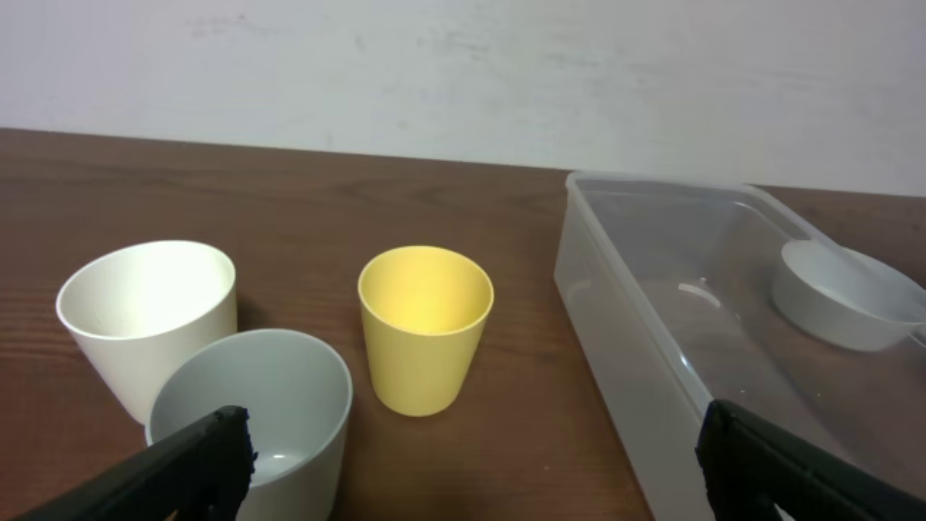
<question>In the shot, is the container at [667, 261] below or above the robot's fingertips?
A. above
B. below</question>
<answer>A. above</answer>
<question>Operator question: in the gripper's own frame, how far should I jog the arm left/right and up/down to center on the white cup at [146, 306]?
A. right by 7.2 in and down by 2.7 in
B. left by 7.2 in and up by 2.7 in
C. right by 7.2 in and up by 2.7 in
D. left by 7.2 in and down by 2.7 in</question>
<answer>D. left by 7.2 in and down by 2.7 in</answer>
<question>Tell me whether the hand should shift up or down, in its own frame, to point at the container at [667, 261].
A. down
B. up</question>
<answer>A. down</answer>
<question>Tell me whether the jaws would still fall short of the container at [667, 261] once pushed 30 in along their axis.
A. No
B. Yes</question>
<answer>A. No</answer>
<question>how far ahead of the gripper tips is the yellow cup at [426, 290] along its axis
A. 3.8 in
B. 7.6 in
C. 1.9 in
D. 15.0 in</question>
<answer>B. 7.6 in</answer>
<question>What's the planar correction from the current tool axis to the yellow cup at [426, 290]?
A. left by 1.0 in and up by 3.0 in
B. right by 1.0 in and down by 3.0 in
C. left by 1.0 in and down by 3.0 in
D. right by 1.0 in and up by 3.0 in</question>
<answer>C. left by 1.0 in and down by 3.0 in</answer>
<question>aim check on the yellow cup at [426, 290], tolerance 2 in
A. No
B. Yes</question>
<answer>A. No</answer>
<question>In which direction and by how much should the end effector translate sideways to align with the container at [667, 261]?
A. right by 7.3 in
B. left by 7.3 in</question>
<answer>A. right by 7.3 in</answer>
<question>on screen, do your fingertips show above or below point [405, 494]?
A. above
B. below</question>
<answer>A. above</answer>
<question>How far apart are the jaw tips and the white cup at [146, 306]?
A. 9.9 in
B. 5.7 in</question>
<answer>A. 9.9 in</answer>
